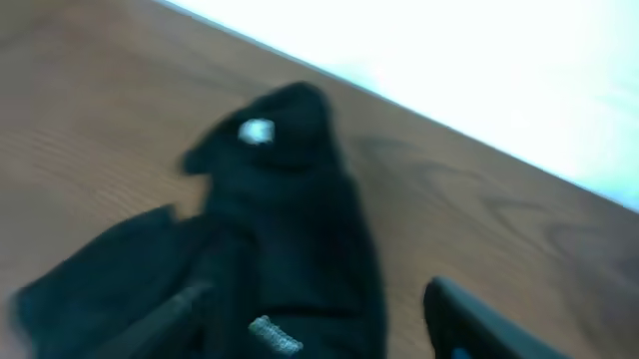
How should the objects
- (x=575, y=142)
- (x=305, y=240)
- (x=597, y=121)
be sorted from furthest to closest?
(x=575, y=142) → (x=597, y=121) → (x=305, y=240)

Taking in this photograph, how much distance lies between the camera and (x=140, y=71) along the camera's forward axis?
471mm

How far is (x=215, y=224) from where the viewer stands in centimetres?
36.0

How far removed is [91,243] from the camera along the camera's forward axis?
35.2cm

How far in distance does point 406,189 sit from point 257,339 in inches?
10.43

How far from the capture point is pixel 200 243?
1.144ft

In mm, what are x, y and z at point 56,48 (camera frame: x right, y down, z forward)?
(-388, -192, 468)

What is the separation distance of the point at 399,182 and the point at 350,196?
8.7 centimetres

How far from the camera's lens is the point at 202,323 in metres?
0.084

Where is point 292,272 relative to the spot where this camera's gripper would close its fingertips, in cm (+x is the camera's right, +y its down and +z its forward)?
(-3.2, 6.6, 25.4)

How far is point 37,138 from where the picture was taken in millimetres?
401

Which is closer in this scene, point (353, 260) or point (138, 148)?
point (353, 260)

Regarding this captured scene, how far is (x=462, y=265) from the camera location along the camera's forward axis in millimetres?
409

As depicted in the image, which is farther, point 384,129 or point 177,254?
point 384,129

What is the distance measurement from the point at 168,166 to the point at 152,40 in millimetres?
230

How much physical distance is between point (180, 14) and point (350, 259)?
485 millimetres

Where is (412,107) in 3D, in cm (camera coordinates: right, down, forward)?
(14.2, -11.4, 50.9)

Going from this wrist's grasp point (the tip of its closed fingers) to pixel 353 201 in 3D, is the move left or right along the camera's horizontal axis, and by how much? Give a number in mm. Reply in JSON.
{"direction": "right", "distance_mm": 40}

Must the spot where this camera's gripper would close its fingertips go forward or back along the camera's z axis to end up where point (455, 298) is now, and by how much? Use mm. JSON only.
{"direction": "back", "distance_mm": 18}

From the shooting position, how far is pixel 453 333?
77 millimetres

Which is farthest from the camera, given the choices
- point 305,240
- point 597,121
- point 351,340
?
point 597,121

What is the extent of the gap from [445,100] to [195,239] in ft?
1.268

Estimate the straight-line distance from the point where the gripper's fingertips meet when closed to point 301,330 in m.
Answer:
0.260

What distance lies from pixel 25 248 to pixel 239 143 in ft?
0.827

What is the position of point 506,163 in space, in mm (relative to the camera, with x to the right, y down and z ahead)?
(283, -26, 495)

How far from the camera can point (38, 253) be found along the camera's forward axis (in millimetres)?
343
